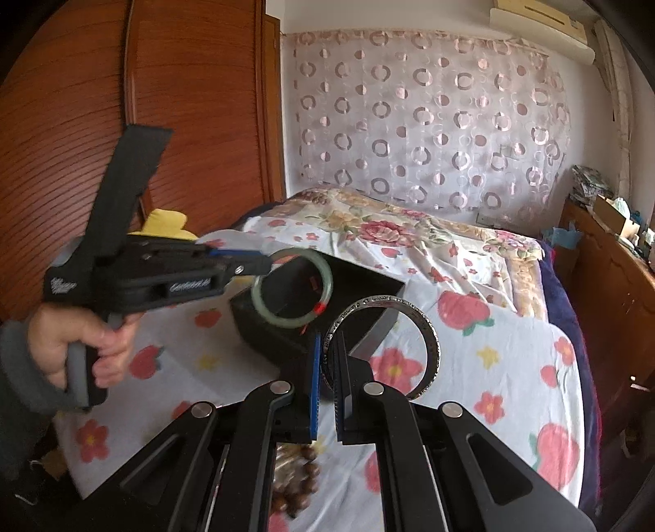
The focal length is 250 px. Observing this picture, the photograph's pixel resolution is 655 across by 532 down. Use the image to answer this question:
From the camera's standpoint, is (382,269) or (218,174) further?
(218,174)

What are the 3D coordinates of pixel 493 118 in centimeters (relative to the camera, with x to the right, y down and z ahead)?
(119.3, -112.9, 123.5)

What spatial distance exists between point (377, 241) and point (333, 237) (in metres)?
0.180

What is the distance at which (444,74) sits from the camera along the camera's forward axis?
1.216 m

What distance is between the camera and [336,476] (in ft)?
0.476

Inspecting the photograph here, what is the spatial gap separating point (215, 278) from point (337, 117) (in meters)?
2.079

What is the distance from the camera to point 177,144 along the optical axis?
0.735 m

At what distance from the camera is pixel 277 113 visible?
1.827 m

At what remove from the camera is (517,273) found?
31.22 inches

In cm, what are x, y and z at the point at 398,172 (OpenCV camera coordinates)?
(56.7, -82.4, 182.2)

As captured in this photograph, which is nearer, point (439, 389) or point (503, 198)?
point (439, 389)

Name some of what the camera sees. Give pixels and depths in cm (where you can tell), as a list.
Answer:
- black box (368, 281): 26.9 cm
- silver bangle (429, 340)
- jade bangle (286, 323)

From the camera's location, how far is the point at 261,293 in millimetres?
260

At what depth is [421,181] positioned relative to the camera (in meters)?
1.785

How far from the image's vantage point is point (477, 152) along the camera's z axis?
1448 mm

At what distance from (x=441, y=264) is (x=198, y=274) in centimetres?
86.7

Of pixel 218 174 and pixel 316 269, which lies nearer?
pixel 316 269

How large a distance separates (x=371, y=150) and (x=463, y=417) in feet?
6.794
